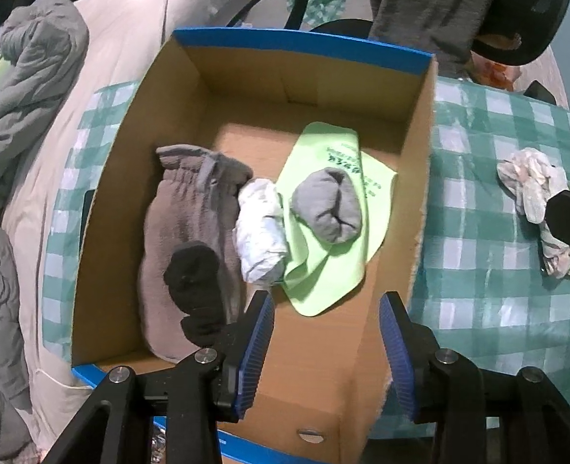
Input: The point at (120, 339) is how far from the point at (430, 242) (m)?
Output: About 0.311 m
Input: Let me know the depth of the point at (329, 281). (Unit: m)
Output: About 0.263 m
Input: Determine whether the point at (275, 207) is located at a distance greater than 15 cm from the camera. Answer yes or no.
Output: Yes
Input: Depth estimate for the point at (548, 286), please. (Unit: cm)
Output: About 22.7 cm
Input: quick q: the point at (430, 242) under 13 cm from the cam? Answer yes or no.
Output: No
